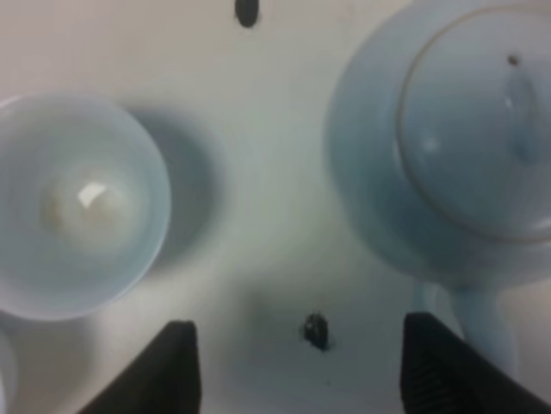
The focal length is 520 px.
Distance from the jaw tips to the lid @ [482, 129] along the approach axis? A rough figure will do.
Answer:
3 inches
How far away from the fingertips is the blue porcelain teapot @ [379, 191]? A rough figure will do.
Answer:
3 inches
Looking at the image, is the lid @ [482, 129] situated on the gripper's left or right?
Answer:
right
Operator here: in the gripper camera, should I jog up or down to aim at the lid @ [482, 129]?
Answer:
up
